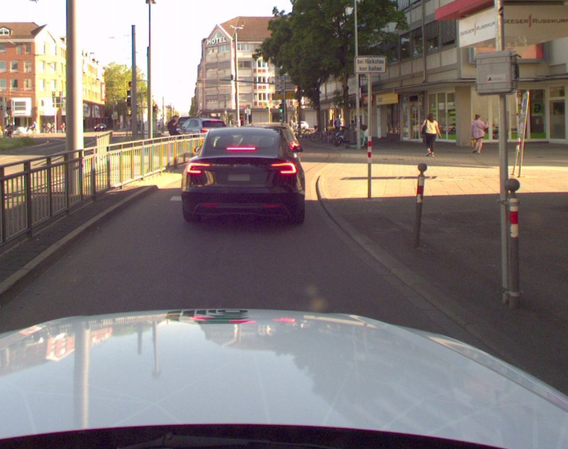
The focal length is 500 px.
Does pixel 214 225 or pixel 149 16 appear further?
pixel 149 16

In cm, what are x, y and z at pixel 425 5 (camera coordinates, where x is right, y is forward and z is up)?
(805, 2894, 1250)

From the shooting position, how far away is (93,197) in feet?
28.2

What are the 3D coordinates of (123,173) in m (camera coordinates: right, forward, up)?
(-3.38, 10.07, 1.01)

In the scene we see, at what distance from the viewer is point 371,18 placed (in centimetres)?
2715

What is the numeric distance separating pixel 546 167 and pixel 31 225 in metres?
15.5

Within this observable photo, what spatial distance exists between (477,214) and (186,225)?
4389mm

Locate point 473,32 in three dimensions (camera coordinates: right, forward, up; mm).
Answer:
(3268, 9021, 3351)

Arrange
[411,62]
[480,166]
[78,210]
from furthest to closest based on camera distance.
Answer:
[411,62], [480,166], [78,210]

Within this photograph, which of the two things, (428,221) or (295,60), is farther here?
(295,60)

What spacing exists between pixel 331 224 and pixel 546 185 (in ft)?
20.7

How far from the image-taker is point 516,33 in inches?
330

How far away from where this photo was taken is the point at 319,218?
8156mm

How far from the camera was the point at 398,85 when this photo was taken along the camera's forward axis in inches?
1331

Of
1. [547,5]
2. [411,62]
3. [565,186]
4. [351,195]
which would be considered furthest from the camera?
[411,62]

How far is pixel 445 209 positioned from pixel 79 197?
19.4ft

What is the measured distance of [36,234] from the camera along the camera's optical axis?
6044 mm

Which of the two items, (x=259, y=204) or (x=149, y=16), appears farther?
(x=149, y=16)

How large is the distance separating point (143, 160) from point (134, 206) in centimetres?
286

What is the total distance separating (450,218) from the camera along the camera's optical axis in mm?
7965

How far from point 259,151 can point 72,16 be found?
5087 mm

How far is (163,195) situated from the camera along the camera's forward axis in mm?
9974

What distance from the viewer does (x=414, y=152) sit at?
23194 mm
